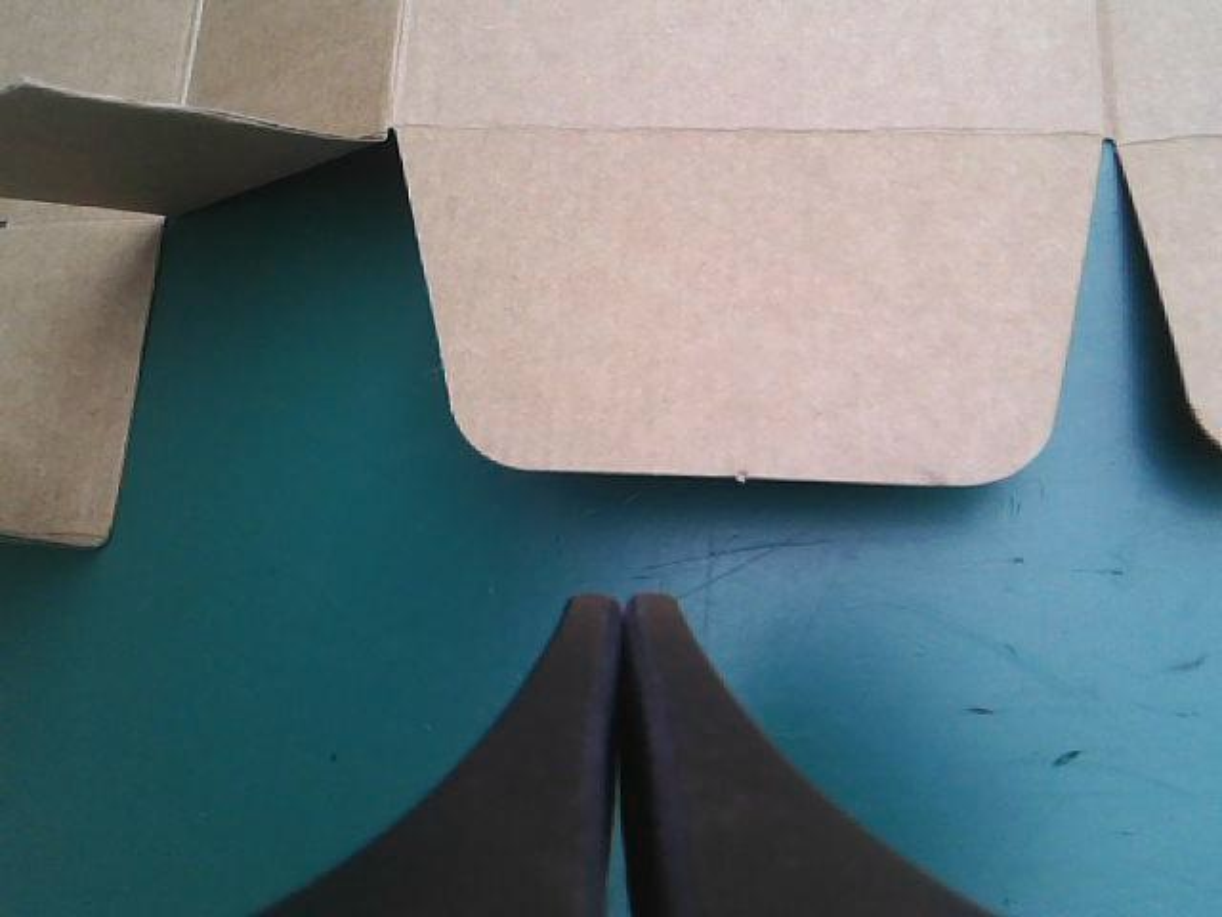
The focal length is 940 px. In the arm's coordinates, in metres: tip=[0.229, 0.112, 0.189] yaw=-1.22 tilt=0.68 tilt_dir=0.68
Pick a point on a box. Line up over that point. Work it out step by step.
Box: at (67, 373)
Spot straight below the gripper: (726, 671)
Error right in the picture: about -0.197 m
Error up in the picture: about 0.085 m
Picture right, in the arm's axes = (cos(yaw), sin(yaw)) = (cos(-1.22), sin(-1.22)) = (0.344, -0.939)
Picture up, in the arm's axes = (-sin(yaw), cos(yaw)) = (0.939, 0.344)
Move = error right * picture right + error up * picture up = -0.197 * (0.344, -0.939) + 0.085 * (0.939, 0.344) = (0.012, 0.214) m
New position = tip + move = (0.229, 0.112) + (0.012, 0.214) = (0.241, 0.326) m
Distance to move = sqrt(0.012^2 + 0.214^2) = 0.214 m
Lined up before the move (within 0.02 m)? 0.214 >= 0.02, so no
